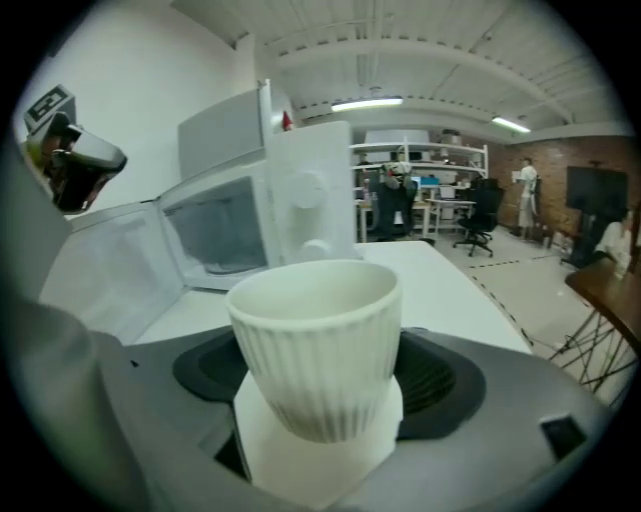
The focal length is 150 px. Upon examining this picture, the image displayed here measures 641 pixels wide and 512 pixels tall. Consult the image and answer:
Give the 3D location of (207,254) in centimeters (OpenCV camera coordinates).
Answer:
(-34.4, 0.1, 39.5)

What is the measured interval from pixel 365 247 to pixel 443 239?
2.846 metres

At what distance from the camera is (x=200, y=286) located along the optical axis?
1.040 ft

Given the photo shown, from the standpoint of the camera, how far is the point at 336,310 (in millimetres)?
94

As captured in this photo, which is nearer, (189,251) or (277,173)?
(277,173)

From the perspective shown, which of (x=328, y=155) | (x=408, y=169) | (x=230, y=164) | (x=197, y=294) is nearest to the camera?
(x=328, y=155)

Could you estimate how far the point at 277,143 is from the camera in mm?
147

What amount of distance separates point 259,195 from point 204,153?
697 mm

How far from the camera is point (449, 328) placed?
168 millimetres

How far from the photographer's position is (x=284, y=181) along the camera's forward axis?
0.164 m

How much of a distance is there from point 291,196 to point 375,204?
1953 millimetres

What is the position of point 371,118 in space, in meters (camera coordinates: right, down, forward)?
(1.101, -3.037, 2.614)

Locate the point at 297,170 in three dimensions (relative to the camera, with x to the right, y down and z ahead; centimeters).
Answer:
(-2.7, -9.4, 15.6)

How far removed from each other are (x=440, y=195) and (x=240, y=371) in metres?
3.409

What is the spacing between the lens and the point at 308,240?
0.187m

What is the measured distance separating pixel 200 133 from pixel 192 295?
764 mm

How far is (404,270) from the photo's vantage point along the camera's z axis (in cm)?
34.6

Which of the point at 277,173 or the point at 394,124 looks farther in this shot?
the point at 394,124

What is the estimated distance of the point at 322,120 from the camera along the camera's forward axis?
2.837 m

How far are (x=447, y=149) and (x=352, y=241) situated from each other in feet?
12.294

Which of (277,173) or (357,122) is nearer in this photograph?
(277,173)

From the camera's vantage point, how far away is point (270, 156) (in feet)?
0.505

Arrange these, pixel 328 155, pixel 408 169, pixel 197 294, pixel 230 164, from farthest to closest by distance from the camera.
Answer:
pixel 408 169 > pixel 197 294 > pixel 230 164 > pixel 328 155
